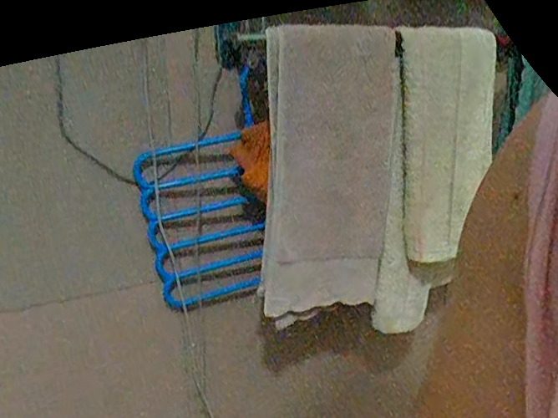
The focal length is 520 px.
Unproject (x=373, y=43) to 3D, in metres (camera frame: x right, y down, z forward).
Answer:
(0.109, -0.189, 0.598)

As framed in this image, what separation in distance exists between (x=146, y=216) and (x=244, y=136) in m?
0.153

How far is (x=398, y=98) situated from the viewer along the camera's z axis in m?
0.636

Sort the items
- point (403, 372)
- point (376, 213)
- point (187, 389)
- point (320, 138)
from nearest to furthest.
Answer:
point (320, 138)
point (376, 213)
point (187, 389)
point (403, 372)

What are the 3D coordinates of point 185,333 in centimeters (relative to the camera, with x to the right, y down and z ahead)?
(-12.9, 17.1, 71.6)

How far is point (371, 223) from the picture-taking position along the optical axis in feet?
2.195

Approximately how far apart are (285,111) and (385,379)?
0.529 metres

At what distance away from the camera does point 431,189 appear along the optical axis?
0.677 m

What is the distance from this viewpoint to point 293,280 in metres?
0.632

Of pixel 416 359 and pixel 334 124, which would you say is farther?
pixel 416 359

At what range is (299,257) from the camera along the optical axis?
62.8cm

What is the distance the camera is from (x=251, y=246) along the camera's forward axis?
0.738 meters

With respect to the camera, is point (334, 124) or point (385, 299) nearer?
point (334, 124)

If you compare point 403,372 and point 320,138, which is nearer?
point 320,138

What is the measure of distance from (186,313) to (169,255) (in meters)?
0.092

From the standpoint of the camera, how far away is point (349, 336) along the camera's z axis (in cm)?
71.9

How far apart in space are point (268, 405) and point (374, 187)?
40.2cm

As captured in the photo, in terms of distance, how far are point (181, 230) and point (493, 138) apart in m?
0.425

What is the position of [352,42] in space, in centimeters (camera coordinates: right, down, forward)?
(8.3, -18.6, 58.3)

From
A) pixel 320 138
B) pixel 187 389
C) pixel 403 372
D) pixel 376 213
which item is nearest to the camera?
pixel 320 138

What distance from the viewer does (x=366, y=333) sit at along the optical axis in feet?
2.388

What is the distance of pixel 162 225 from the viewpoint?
2.113ft
